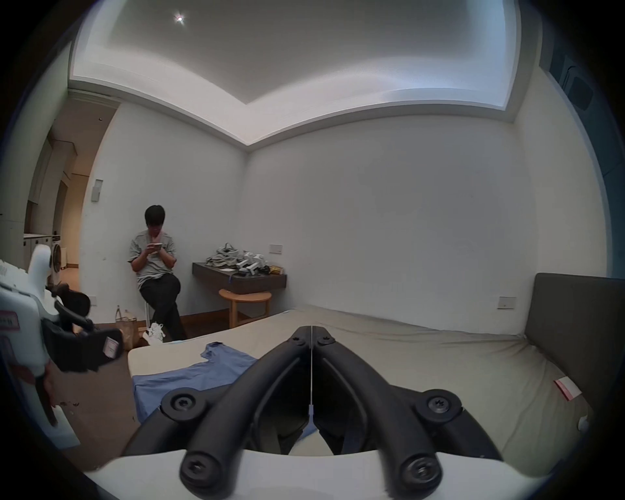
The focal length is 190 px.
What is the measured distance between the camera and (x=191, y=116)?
1.412 metres

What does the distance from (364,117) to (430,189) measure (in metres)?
0.953

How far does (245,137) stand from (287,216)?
1360 millimetres

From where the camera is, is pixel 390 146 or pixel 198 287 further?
pixel 198 287

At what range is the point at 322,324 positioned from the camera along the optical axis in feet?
4.050

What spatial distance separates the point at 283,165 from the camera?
77.35 inches

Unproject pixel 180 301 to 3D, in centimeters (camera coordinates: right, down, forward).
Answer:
(-149.8, 58.4, 170.1)

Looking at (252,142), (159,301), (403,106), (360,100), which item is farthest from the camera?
(252,142)

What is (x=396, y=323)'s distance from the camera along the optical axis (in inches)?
49.17

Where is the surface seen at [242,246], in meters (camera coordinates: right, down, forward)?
(-0.903, -0.050, 2.245)

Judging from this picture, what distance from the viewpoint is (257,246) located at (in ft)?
6.855

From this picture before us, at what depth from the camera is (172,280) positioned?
47.25 inches

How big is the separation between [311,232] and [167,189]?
5.298 feet

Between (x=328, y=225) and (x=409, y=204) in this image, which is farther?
(x=328, y=225)

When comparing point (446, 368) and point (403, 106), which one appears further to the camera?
point (403, 106)

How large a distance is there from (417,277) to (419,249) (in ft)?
0.682

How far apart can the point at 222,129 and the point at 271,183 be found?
987 mm

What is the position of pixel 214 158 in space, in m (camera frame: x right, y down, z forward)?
(-1.231, -1.147, 1.908)

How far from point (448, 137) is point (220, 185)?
2510 millimetres

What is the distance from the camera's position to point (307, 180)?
5.852 ft

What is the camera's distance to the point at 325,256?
1636 millimetres

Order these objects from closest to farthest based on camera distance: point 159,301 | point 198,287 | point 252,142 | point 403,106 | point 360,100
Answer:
point 159,301
point 403,106
point 360,100
point 198,287
point 252,142

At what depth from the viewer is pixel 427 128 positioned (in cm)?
119.2
